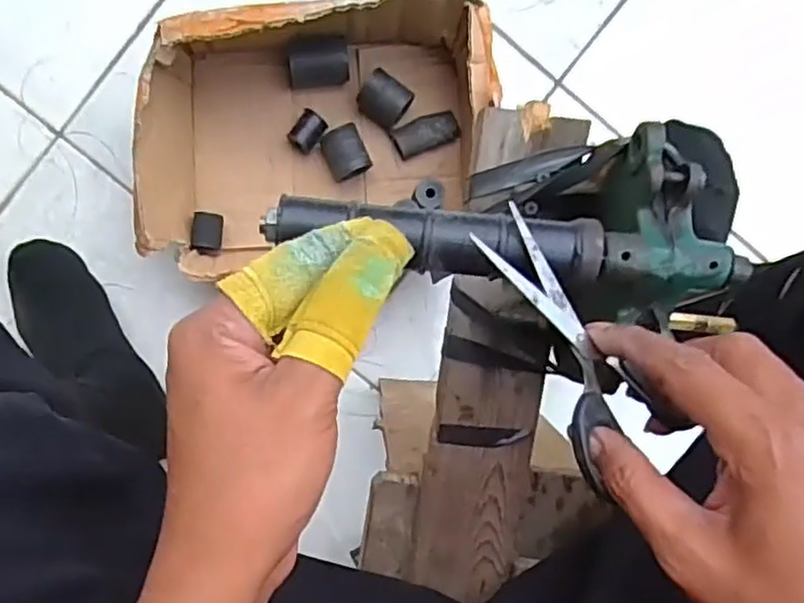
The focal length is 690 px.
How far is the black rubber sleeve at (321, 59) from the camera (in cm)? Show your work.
Opposite edges: (286, 63), (349, 63)
True size ≈ 6.9 cm
Size in pixels = 349 - 286 = 63 px
Depth = focal length · true size / size in pixels = 690 · 6.9 / 63 = 75.6 cm
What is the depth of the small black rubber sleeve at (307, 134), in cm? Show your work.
Opposite edges: (319, 114), (295, 149)
True size ≈ 4.6 cm
Size in pixels = √((319 - 295)² + (149 - 114)²) = 42 px
Depth = focal length · true size / size in pixels = 690 · 4.6 / 42 = 75.6 cm
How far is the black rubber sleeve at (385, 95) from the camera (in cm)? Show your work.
Opposite edges: (361, 84), (403, 116)
True size ≈ 5.7 cm
Size in pixels = √((403 - 361)² + (116 - 84)²) = 53 px
Depth = focal length · true size / size in pixels = 690 · 5.7 / 53 = 74.2 cm
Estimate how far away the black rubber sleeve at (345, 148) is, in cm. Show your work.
Opposite edges: (333, 127), (355, 176)
True size ≈ 5.9 cm
Size in pixels = √((355 - 333)² + (176 - 127)²) = 54 px
Depth = focal length · true size / size in pixels = 690 · 5.9 / 54 = 75.4 cm
